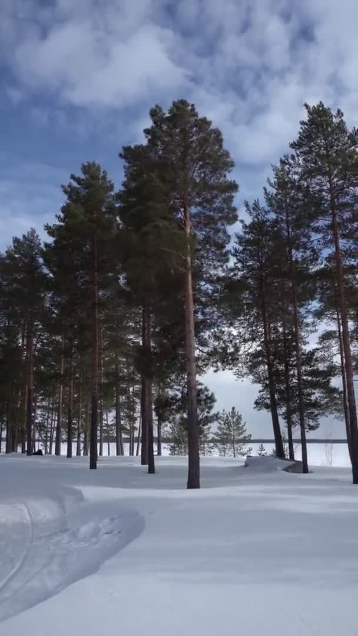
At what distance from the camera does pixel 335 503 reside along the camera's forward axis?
9.59m

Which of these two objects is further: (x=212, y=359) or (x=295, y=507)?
(x=212, y=359)

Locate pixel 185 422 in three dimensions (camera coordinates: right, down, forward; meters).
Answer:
(0.30, 4.68, 20.59)

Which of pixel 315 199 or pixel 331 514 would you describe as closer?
pixel 331 514

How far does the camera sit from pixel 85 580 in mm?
5133

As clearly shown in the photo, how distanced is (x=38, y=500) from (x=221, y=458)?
1814cm

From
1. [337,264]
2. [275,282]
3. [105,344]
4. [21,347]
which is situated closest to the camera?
[337,264]

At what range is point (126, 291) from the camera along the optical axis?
19016mm

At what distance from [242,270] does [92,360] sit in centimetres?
810

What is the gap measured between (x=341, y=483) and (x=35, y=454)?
20.3 metres

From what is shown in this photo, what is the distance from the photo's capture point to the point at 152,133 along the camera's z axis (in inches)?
577

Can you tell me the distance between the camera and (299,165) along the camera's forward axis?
16438 mm

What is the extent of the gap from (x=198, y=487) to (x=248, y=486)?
1.65 m

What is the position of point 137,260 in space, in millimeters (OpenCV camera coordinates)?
(-1268, -1753, 14047)

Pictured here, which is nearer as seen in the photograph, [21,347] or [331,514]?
[331,514]

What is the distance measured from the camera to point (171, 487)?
48.5 ft

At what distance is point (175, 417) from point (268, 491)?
919 cm

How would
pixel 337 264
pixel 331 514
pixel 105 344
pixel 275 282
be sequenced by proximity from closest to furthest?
1. pixel 331 514
2. pixel 337 264
3. pixel 275 282
4. pixel 105 344

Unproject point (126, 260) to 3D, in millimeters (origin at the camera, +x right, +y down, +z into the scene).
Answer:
(-1753, -1910, 15305)

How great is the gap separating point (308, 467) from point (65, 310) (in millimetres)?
13787

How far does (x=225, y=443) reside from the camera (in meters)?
57.7

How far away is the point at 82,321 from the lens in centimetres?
2089

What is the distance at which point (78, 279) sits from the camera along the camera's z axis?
2141 cm
